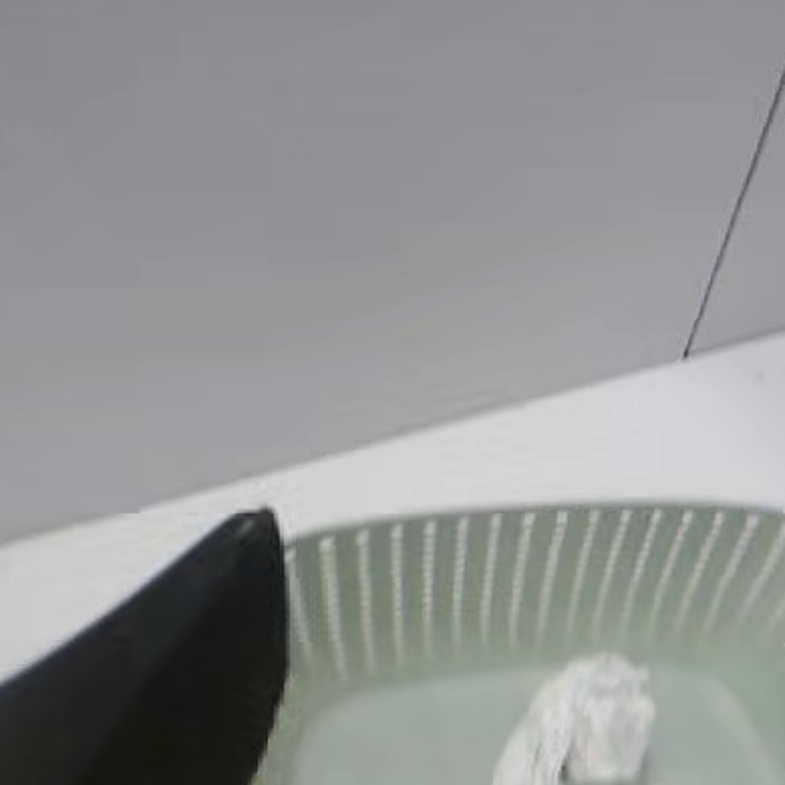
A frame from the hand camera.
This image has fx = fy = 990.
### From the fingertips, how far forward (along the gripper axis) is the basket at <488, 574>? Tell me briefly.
Looks like 21.8 centimetres.

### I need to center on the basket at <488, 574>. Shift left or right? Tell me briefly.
Left for the basket at <488, 574>.

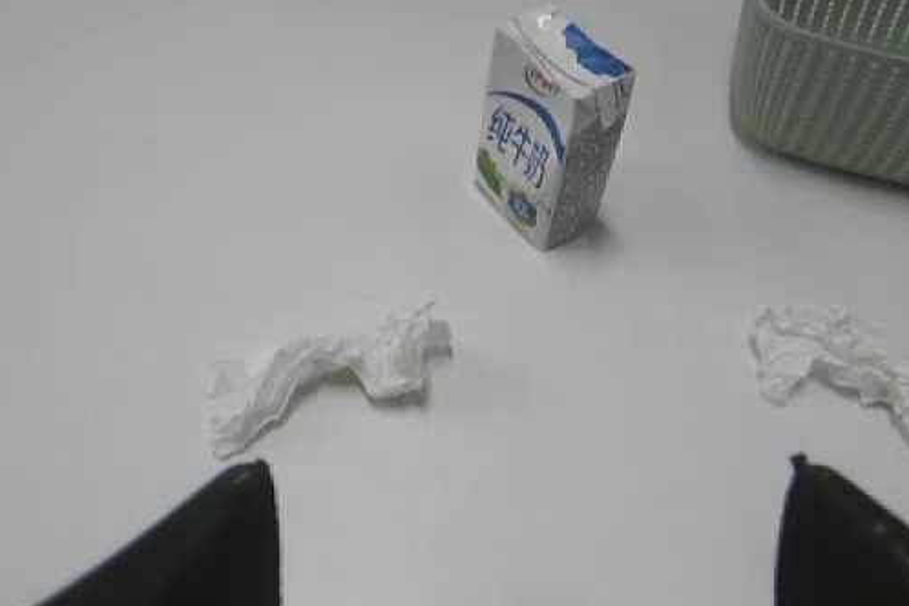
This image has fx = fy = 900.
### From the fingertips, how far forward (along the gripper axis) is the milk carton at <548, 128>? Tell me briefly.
Looks like 31.0 centimetres.

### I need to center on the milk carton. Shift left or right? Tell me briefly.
Right for the milk carton.

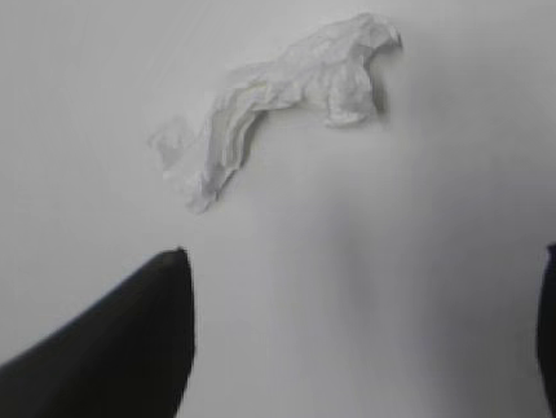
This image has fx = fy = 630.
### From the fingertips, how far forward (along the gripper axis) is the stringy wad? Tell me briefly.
Looks like 13.5 centimetres.

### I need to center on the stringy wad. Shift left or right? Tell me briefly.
Left for the stringy wad.

